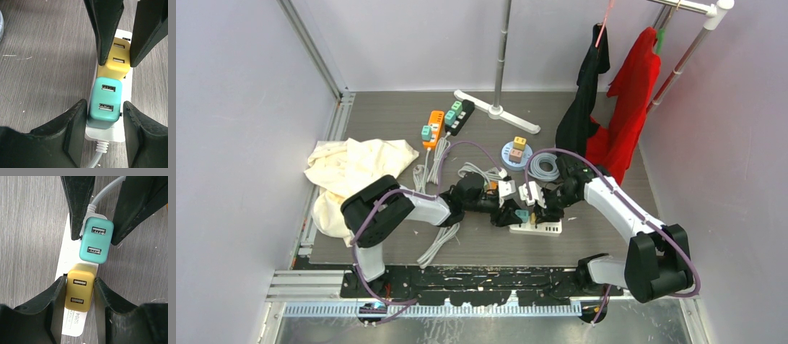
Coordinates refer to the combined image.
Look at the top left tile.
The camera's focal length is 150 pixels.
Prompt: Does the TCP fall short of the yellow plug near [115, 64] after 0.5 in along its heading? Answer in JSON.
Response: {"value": true}

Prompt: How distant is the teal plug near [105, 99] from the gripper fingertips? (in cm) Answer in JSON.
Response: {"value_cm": 2.3}

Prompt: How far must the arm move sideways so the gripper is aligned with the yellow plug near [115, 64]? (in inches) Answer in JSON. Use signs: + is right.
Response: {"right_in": 0.4}

